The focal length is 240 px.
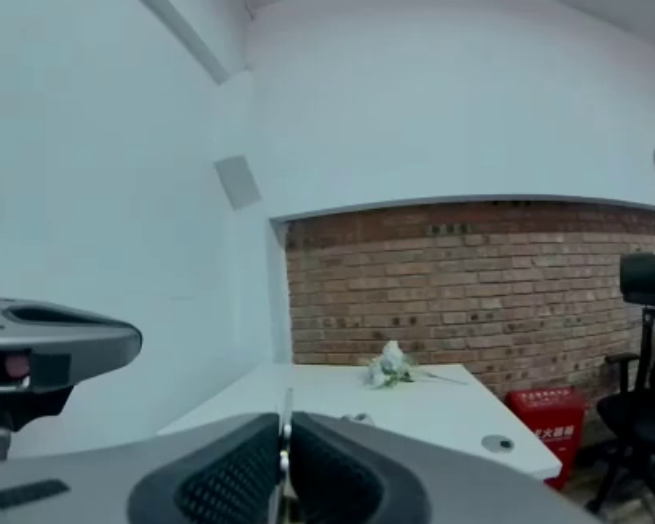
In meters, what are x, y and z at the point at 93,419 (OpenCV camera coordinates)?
(-0.496, 0.334, 0.297)

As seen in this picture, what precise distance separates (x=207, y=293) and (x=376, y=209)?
852mm

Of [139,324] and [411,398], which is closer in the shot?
[139,324]

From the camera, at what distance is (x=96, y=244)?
0.407 meters

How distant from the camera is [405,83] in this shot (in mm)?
1070

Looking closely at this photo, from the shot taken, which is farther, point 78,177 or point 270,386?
point 270,386

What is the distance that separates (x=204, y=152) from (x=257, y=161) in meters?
0.250

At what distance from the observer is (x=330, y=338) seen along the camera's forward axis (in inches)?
44.31

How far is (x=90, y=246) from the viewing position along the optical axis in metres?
0.389

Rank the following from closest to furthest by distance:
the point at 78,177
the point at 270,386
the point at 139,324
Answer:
the point at 78,177
the point at 139,324
the point at 270,386

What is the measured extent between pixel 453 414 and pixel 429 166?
92.8 cm

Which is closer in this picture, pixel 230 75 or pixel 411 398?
pixel 411 398

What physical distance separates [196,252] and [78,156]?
0.479 meters

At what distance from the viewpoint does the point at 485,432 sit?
1.293ft

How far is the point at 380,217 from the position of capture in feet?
3.834

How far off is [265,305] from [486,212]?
1116 millimetres

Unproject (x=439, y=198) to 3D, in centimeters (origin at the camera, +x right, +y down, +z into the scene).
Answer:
(47.7, -27.5, 101.5)

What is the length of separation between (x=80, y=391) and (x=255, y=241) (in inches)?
32.93

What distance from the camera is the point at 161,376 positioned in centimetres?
52.5

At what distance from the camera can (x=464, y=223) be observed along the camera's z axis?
1.105 m

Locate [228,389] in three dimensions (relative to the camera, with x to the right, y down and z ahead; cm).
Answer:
(-30.7, 40.7, 65.5)

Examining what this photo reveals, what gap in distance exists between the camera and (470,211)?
1.106 metres

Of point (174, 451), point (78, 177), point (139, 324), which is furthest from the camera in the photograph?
point (139, 324)
